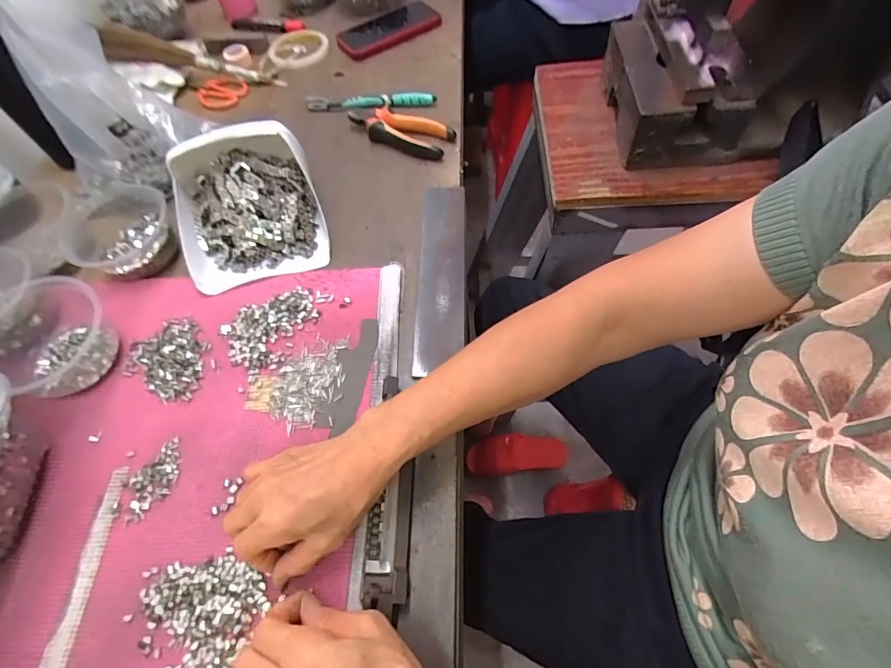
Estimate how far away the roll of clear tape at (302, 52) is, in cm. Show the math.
Edge pixels: (267, 56), (329, 42)
Actual span parallel to the image plane ≈ 10.3 cm
Span in pixels = sqrt((329 - 267)^2 + (56 - 42)^2) = 64 px
Focal length ≈ 450 px
Depth = focal length * actual span / span in pixels = 450 * 10.3 / 64 = 72.4 cm
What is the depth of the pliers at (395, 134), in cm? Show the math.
Edge pixels: (349, 111), (453, 142)
Actual span parallel to the image plane ≈ 14.3 cm
Span in pixels = sqrt((453 - 349)^2 + (142 - 111)^2) = 109 px
Depth = focal length * actual span / span in pixels = 450 * 14.3 / 109 = 59.0 cm
